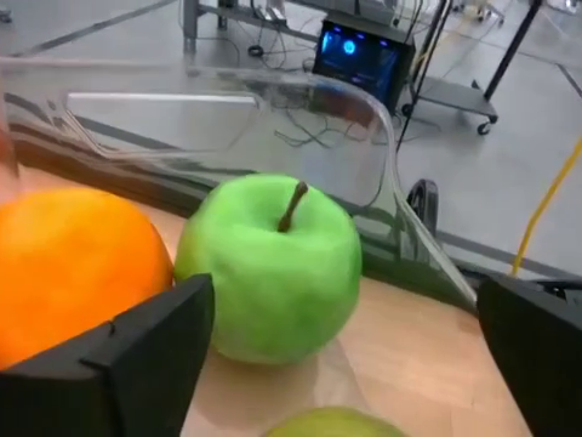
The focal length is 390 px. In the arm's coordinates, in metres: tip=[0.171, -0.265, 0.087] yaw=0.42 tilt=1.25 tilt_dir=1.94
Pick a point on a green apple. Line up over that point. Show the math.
Green apple: at (269, 264)
Spot straight below the gripper: (297, 422)
Offset right in the picture ≈ -0.022 m
Offset up in the picture ≈ 0.023 m
Picture right, in the arm's axes = (cos(yaw), sin(yaw)) = (cos(0.42), sin(0.42)) = (0.913, 0.408)
Picture up, in the arm's axes = (-sin(yaw), cos(yaw)) = (-0.408, 0.913)
Move = offset right × picture right + offset up × picture up = -0.022 × (0.913, 0.408) + 0.023 × (-0.408, 0.913) = (-0.029, 0.012) m
New position = tip + move = (0.171, -0.265) + (-0.029, 0.012) = (0.142, -0.253) m
Distance to move = √((-0.029)² + 0.012²) = 0.031 m
Lined up before moving (within 0.02 m)? 0.031 ≥ 0.02, so no
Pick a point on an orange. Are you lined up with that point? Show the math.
Orange: at (50, 273)
Spot straight below the gripper: (297, 422)
Offset right in the picture ≈ -0.086 m
Offset up in the picture ≈ 0.008 m
Picture right, in the arm's axes = (cos(yaw), sin(yaw)) = (cos(0.42), sin(0.42)) = (0.913, 0.408)
Picture up, in the arm's axes = (-sin(yaw), cos(yaw)) = (-0.408, 0.913)
Move = offset right × picture right + offset up × picture up = -0.086 × (0.913, 0.408) + 0.008 × (-0.408, 0.913) = (-0.082, -0.028) m
New position = tip + move = (0.171, -0.265) + (-0.082, -0.028) = (0.089, -0.293) m
Distance to move = √((-0.082)² + (-0.028)²) = 0.087 m
Lined up (within 0.02 m)? 0.087 ≥ 0.02, so no
